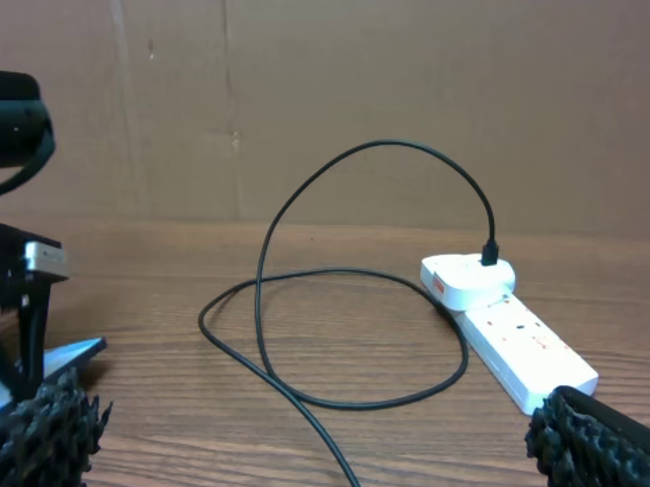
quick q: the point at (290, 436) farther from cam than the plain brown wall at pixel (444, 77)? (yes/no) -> no
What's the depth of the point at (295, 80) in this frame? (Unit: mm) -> Somewhere near 562 mm.
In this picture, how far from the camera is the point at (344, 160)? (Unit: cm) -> 59.9 cm, roughly.
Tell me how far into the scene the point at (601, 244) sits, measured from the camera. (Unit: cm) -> Around 57.3 cm.
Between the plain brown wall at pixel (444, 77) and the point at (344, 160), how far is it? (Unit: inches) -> That's roughly 6.3 in.
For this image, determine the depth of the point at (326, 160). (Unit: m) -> 0.601 m or so.
